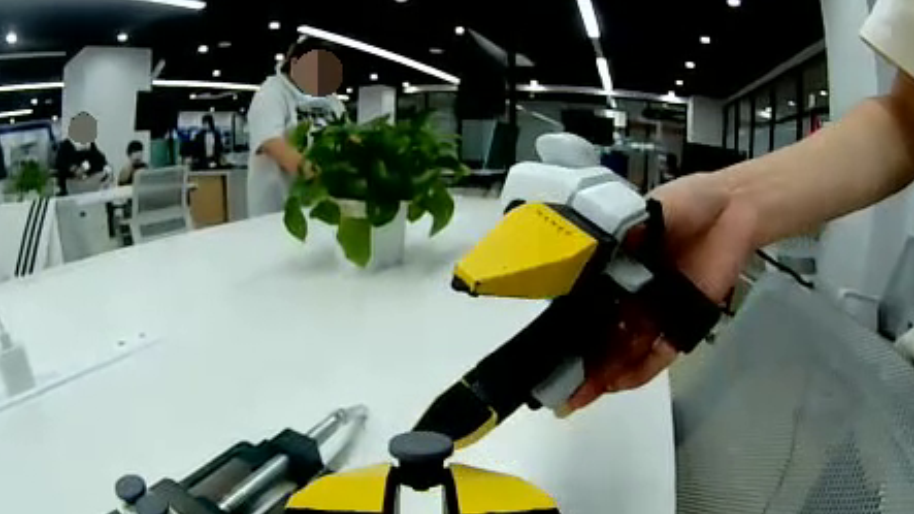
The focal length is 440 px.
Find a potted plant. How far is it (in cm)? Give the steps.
Pixel: (376, 176)
Endpoints: (290, 197), (449, 189)
Size in pixels = √((449 - 290)² + (197 - 189)²) = 159 px
Actual size ≈ 28.6 cm
Depth = focal length × actual size / size in pixels = 440 × 28.6 / 159 = 79.1 cm
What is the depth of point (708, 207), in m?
0.18
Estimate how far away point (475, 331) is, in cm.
54.1
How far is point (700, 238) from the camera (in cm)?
19.1
